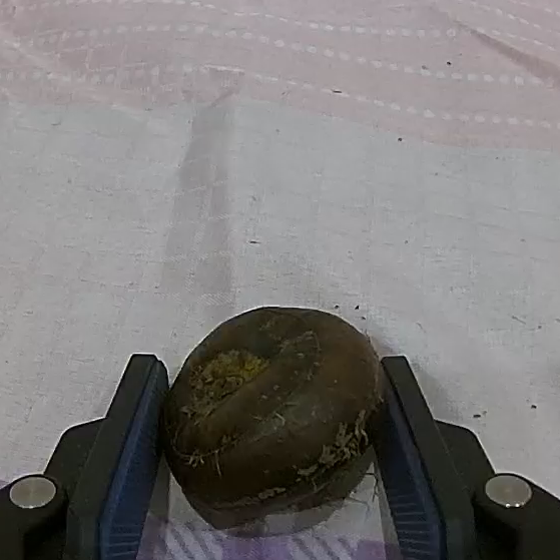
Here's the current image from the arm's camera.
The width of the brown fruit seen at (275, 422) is 37 mm.
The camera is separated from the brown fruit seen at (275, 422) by 91 mm.
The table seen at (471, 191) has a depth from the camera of 156 mm.
